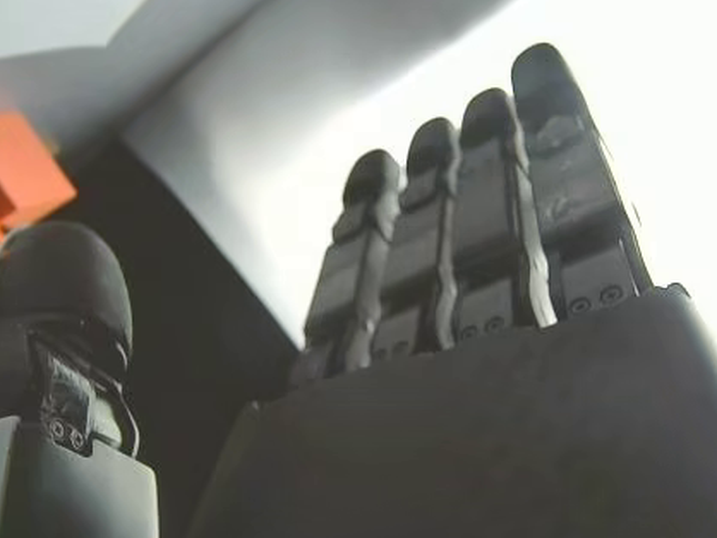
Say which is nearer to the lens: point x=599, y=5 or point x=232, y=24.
Point x=599, y=5
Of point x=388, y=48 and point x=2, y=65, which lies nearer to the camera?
Point x=2, y=65
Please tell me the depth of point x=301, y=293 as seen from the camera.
Approximately 21.2 inches
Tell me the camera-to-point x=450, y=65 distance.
Approximately 16.0 inches
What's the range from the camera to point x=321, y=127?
Approximately 18.0 inches
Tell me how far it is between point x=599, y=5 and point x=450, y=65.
Approximately 4.0 inches
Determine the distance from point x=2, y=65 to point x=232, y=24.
Approximately 7.7 inches
